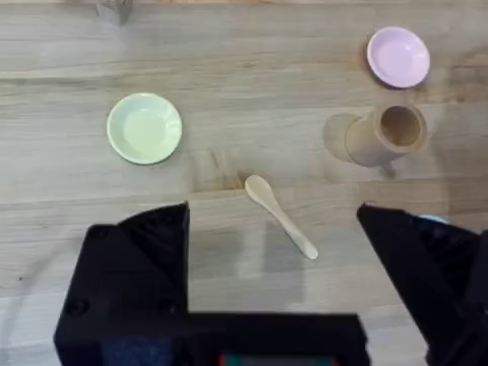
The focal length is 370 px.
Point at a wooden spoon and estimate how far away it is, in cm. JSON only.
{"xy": [280, 215], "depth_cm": 40.1}
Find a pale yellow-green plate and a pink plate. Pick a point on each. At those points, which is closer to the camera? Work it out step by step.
Pale yellow-green plate: pixel (143, 128), depth: about 40.4 cm
Pink plate: pixel (399, 56), depth: about 45.4 cm
Depths: 40.4 < 45.4
Answer: pale yellow-green plate
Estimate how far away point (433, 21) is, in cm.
47.6
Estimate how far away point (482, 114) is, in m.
0.458
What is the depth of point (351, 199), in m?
0.418
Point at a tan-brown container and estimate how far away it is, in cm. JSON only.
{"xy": [387, 132], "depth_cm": 40.7}
